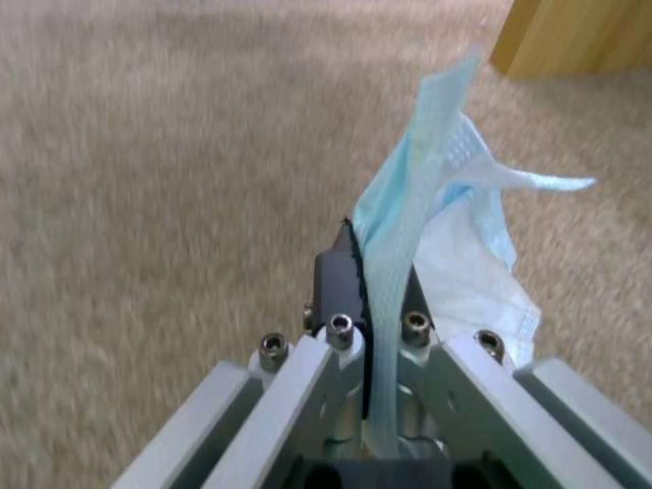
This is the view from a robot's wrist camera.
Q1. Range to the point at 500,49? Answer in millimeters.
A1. 260 millimeters.

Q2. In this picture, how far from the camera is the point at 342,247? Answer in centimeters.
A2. 12.5 centimeters.

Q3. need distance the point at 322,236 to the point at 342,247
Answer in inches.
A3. 0.6 inches.

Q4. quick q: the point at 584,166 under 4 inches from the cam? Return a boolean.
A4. False

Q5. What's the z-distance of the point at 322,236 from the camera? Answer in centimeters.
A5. 13.8 centimeters.

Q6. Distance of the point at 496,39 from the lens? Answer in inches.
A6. 10.7 inches.

